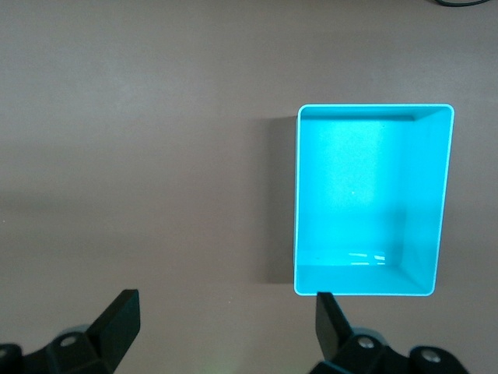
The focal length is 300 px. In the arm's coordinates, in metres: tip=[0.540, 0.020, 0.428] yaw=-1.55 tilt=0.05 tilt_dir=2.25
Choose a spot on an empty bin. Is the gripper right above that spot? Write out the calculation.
Empty bin: pixel (373, 291)
Where the gripper would land: (252, 185)
Error right in the picture ≈ 0.209 m
Error up in the picture ≈ -0.171 m
Picture right, in the arm's axes = (cos(yaw), sin(yaw)) = (cos(-1.55), sin(-1.55)) = (0.021, -1.000)
Picture up, in the arm's axes = (-sin(yaw), cos(yaw)) = (1.000, 0.021)
Move = error right * picture right + error up * picture up = 0.209 * (0.021, -1.000) + (-0.171) * (1.000, 0.021) = (-0.167, -0.213) m
Target = tip + move = (0.540, 0.020) + (-0.167, -0.213) = (0.373, -0.193) m
Length of the move = sqrt((-0.167)^2 + (-0.213)^2) = 0.271 m
Lined up (within 0.02 m)? 0.271 >= 0.02, so no
